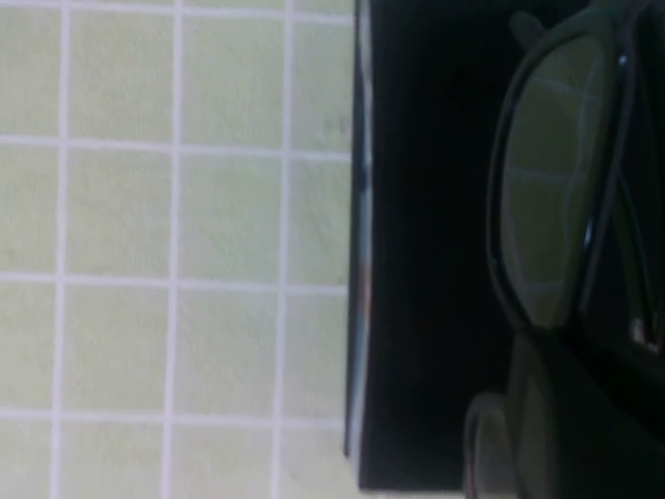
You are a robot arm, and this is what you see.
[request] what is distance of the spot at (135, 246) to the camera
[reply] About 22.1 cm
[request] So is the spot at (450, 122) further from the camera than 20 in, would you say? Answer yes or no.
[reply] No
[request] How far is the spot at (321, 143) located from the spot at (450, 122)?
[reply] About 4.8 cm
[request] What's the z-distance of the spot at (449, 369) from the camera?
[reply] About 19.2 cm
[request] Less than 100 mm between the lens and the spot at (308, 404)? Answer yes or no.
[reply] No
